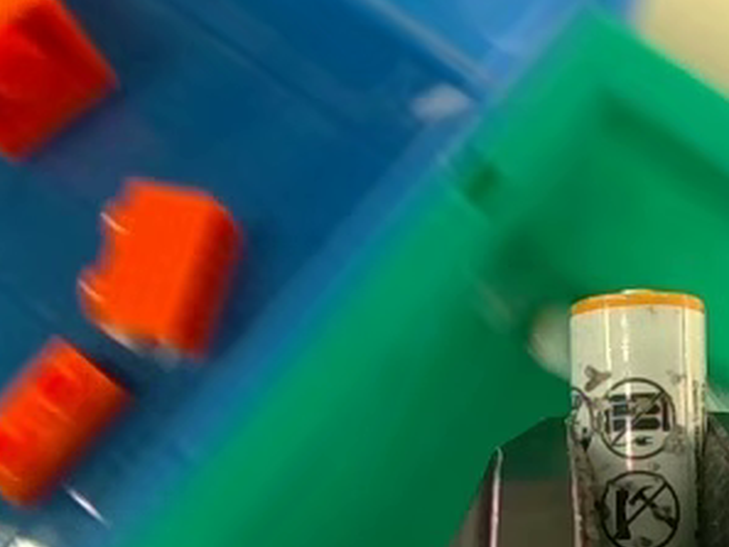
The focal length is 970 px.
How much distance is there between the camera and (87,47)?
0.730ft

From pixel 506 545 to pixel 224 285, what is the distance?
0.14 m

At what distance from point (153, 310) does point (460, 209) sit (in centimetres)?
7.3

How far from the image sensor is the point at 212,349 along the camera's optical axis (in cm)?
20.3

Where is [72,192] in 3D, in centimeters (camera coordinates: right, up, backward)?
(-6.2, 1.7, -22.0)

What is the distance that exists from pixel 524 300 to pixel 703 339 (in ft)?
0.28

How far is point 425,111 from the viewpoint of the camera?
217 mm

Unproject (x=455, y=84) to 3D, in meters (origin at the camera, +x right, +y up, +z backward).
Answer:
(0.020, 0.042, -0.219)

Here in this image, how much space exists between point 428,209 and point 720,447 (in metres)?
0.07

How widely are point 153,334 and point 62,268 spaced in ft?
0.11

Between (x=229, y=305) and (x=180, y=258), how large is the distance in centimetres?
1.7

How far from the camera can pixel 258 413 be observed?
0.14 metres

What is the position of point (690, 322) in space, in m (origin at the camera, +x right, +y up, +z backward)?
(0.031, -0.005, -0.090)

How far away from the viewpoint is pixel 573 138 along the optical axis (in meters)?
0.15

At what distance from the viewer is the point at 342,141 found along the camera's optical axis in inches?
8.58

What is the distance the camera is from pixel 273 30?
9.05 inches

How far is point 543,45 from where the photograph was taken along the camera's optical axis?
0.495ft

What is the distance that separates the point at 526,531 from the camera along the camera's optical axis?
69mm
